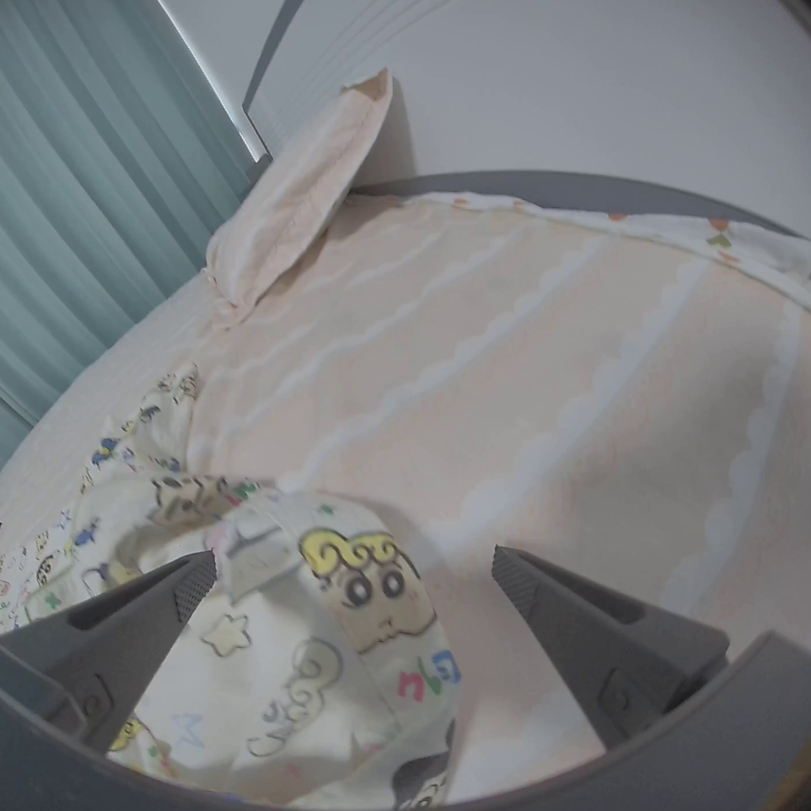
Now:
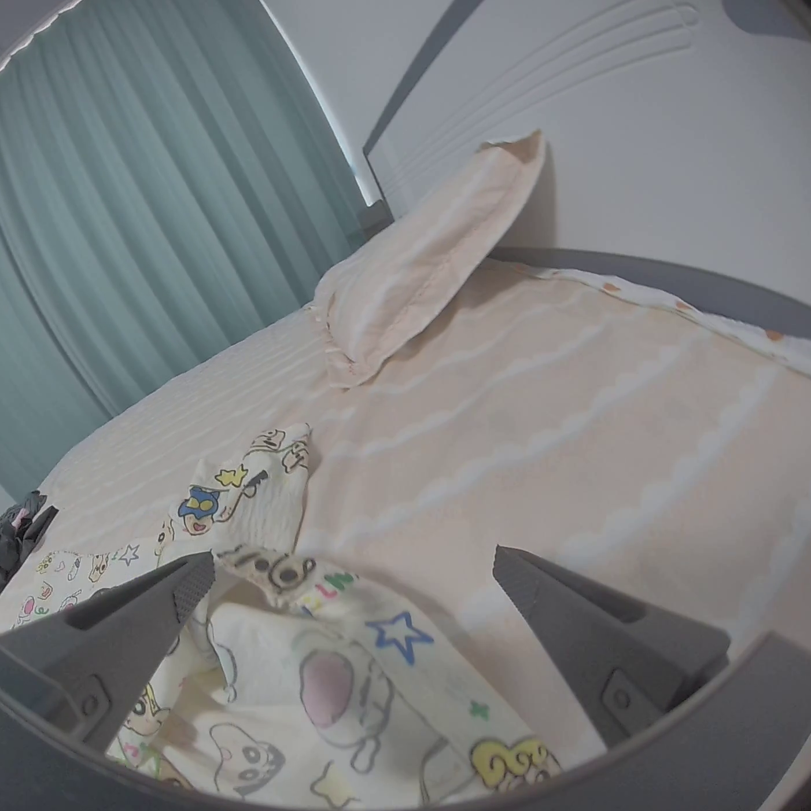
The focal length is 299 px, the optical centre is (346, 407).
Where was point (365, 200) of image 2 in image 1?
[252, 156]
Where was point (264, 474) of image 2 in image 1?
[157, 407]
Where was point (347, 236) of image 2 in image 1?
[238, 195]
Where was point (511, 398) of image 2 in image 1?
[356, 301]
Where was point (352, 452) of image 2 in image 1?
[230, 374]
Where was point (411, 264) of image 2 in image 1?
[275, 207]
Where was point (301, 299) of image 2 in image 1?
[197, 264]
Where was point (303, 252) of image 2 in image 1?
[195, 217]
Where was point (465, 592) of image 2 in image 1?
[307, 446]
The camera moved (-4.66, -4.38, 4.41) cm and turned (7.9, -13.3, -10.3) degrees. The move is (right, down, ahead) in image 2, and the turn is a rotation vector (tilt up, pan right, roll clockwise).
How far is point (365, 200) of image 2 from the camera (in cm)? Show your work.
Same point in image 1: (252, 156)
Lens distortion: too large to triangulate
Depth by eye: about 126.4 cm
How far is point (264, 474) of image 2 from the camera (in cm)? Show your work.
Same point in image 1: (157, 407)
Lens distortion: too large to triangulate
Depth by eye: about 22.9 cm
